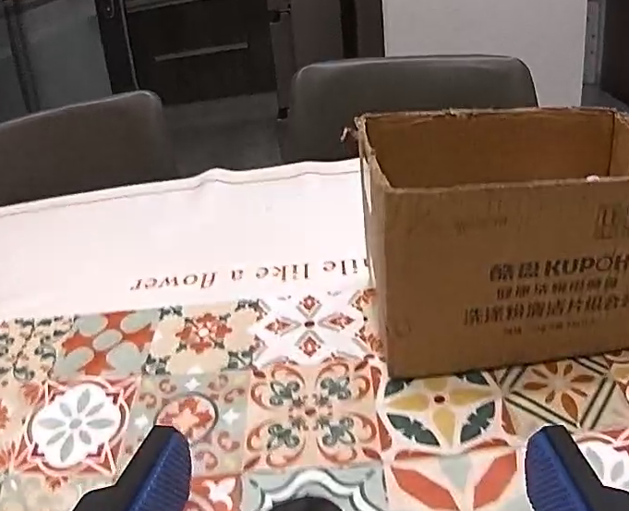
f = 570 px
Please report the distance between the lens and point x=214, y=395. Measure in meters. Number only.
0.41
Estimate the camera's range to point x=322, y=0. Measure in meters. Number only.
1.55
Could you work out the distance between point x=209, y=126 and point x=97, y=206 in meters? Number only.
2.52
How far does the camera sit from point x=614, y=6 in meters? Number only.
3.01
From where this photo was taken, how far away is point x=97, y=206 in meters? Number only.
0.73
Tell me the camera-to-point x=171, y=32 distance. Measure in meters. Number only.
3.23
